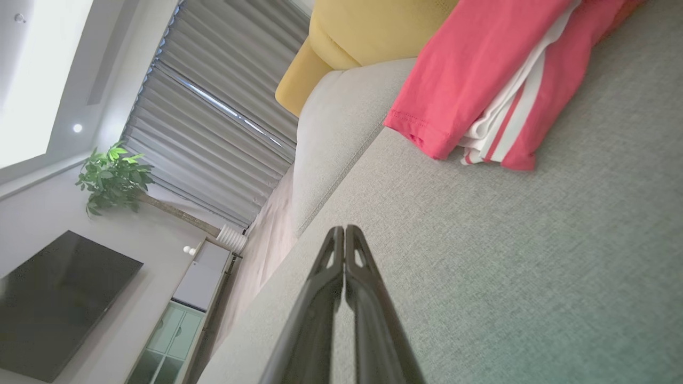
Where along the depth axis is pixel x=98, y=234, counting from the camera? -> 2.56 meters
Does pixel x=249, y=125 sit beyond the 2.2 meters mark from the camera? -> Yes
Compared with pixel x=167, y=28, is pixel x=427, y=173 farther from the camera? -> No
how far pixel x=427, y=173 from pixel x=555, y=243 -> 0.12 meters
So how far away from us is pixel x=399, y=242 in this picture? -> 0.22 meters
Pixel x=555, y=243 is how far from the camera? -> 0.13 meters
